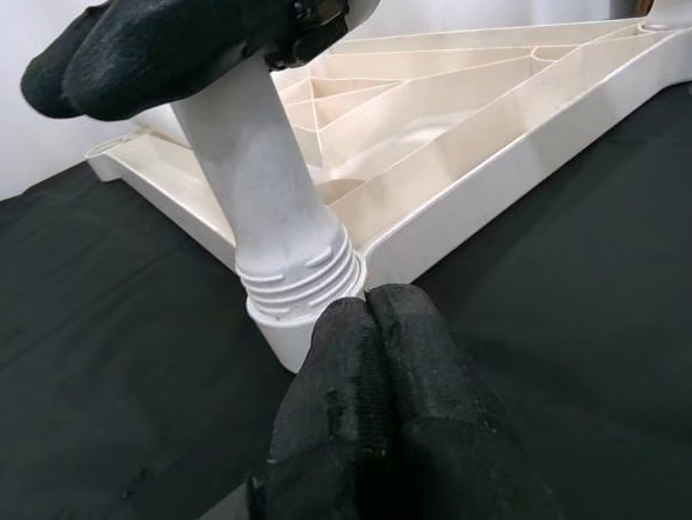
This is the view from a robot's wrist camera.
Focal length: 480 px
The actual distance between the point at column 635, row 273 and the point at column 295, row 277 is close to 0.145m.
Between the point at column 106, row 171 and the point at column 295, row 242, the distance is 0.400m.
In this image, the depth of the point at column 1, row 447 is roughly 0.223m.
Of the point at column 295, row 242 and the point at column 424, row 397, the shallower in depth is the point at column 424, row 397.
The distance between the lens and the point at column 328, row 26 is 0.149m.
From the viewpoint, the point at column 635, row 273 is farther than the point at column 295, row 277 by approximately 0.032m.
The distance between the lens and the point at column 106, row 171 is 0.487m.
